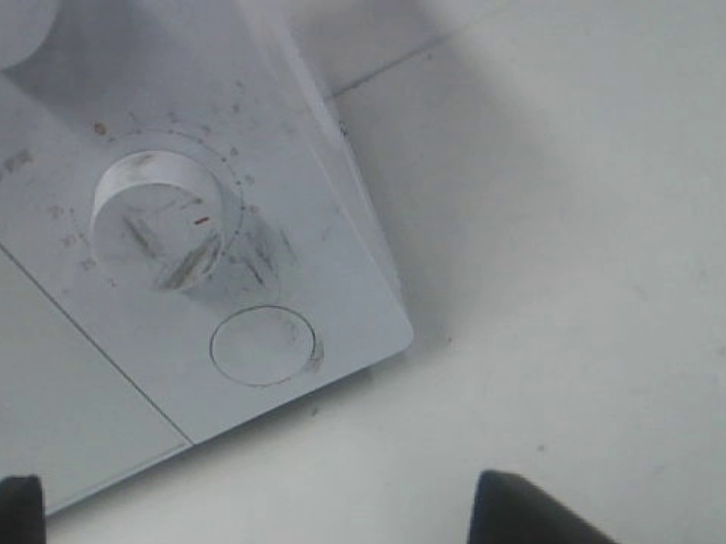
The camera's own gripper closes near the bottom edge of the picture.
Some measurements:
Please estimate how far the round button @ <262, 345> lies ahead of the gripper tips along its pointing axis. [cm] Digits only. 13.4
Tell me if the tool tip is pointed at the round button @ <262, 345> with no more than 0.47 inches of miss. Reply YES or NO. NO
